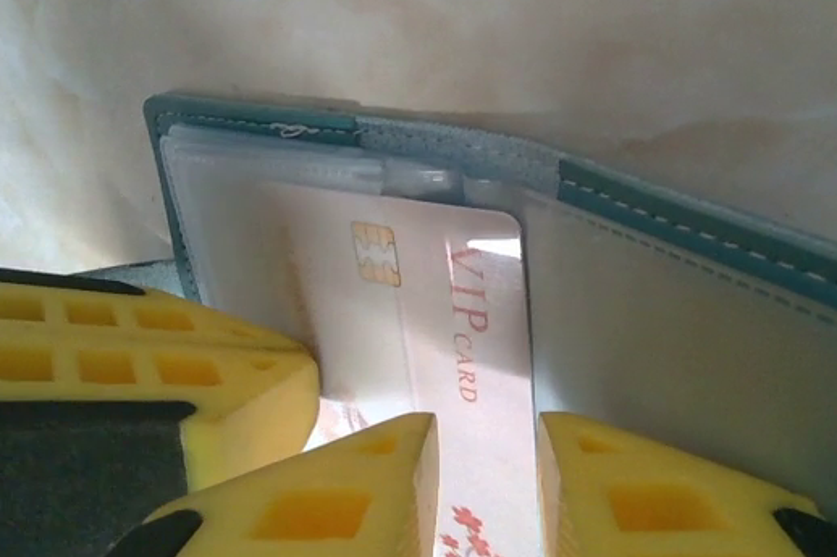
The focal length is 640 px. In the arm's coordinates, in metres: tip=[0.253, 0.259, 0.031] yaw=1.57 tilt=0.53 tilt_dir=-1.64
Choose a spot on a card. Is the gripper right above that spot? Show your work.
Card: pixel (429, 293)
Spot straight below the gripper: (525, 396)
Offset right in the image ≈ -0.018 m
Offset up in the image ≈ 0.014 m
Image right, in the arm's axes = (cos(yaw), sin(yaw)) = (cos(1.57), sin(1.57)) = (0.001, 1.000)
Image up, in the arm's axes = (-sin(yaw), cos(yaw)) = (-1.000, 0.001)
Move = offset right × image right + offset up × image up = -0.018 × (0.001, 1.000) + 0.014 × (-1.000, 0.001) = (-0.014, -0.018) m
New position = tip + move = (0.253, 0.259) + (-0.014, -0.018) = (0.239, 0.241) m
Length of the move = √((-0.014)² + (-0.018)²) = 0.023 m
Lined up (within 0.02 m)? 0.023 ≥ 0.02, so no
